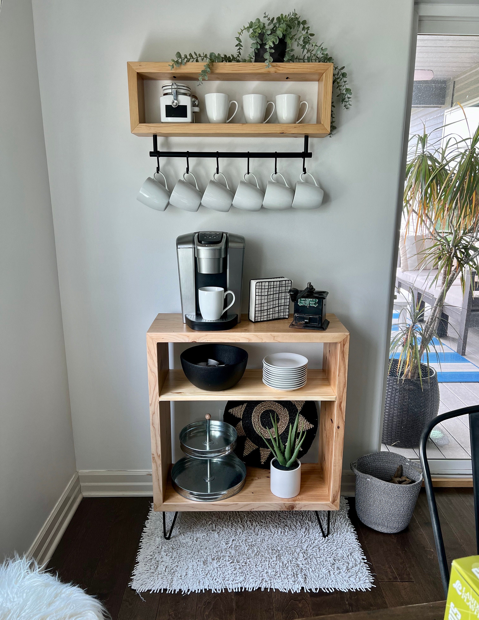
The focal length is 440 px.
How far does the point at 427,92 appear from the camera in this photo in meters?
1.84

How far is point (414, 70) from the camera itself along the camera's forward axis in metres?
1.82

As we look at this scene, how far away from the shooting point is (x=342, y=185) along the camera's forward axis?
5.97 ft

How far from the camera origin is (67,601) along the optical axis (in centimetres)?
105

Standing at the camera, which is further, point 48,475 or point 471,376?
point 471,376

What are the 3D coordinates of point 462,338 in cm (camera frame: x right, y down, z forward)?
(106, 13, 207)

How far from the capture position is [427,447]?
2.24m

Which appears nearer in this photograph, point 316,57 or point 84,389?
point 316,57

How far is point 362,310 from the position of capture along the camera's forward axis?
76.2 inches

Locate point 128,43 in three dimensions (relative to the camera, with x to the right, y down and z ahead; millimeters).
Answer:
(-431, -1038, 1699)

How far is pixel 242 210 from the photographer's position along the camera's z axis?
6.04ft

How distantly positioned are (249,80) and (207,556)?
188cm

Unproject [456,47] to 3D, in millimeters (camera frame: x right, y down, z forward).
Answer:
(910, -1097, 1826)

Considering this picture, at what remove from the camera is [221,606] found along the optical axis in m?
1.50

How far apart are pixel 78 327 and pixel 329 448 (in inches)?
48.1

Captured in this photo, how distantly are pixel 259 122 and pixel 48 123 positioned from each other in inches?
33.9

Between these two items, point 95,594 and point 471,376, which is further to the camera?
point 471,376

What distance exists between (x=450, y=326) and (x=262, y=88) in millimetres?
1361

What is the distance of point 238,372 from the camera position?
1.71 meters

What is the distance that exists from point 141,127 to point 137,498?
5.42 feet

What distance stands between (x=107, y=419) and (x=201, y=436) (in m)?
0.47
